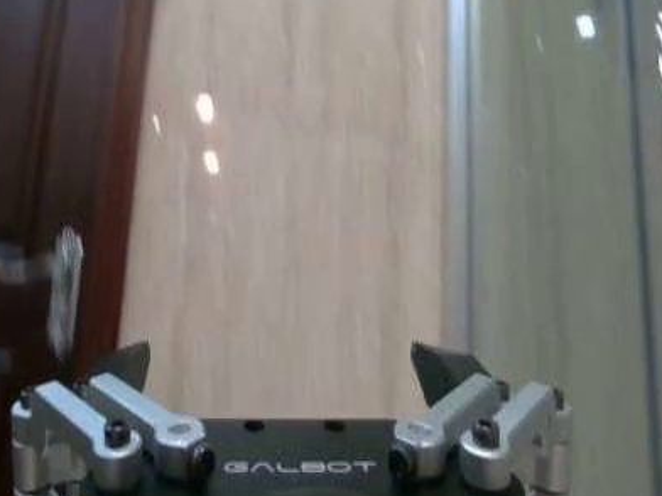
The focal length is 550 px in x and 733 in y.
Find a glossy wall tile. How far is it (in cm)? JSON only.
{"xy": [284, 287], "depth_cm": 88.9}
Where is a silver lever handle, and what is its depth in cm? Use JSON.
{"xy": [58, 265], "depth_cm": 95.7}
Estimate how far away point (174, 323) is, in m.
0.867
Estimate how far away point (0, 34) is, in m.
1.035
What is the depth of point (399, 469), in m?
0.129
